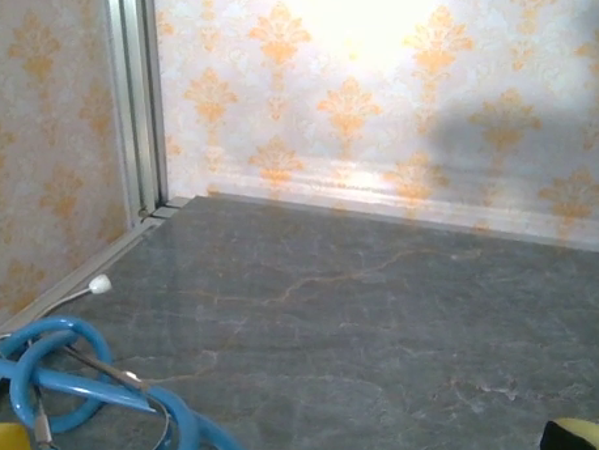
Query: Compute the depth of point (145,64) in camera coordinates. (Unit: centimeters) Answer in JSON.
Result: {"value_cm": 51.8}
Query: distance from camera to point (459,236) in centimeters? Answer in JSON.
Result: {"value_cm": 47.8}
Query: What's the z-distance of point (389,436) from the camera in centimeters? Answer in JSON.
Result: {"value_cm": 25.7}
Query: How far off is point (428,441) from whoever took this picture in centimeters? Answer in JSON.
Result: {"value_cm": 25.6}
Query: Need to know the nearer one: point (267,308) or point (568,115). Answer in JSON.
Result: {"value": "point (267,308)"}
Query: I need the actual distance from point (145,64) to point (568,115), not the on-screen one. (Unit: centimeters) Answer in JSON.
Result: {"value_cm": 39.5}
Query: Let me know the depth of point (28,75). (Unit: centimeters) Answer in JSON.
Result: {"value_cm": 40.3}
